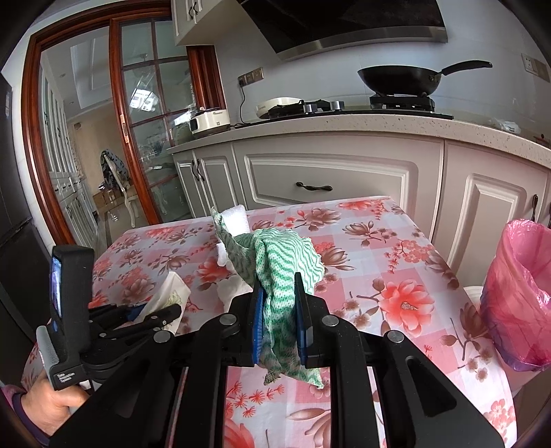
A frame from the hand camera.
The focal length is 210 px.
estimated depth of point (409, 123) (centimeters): 33
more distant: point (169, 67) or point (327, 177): point (169, 67)
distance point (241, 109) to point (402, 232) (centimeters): 151
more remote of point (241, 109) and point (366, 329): point (241, 109)
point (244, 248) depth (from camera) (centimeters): 13
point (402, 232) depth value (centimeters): 34
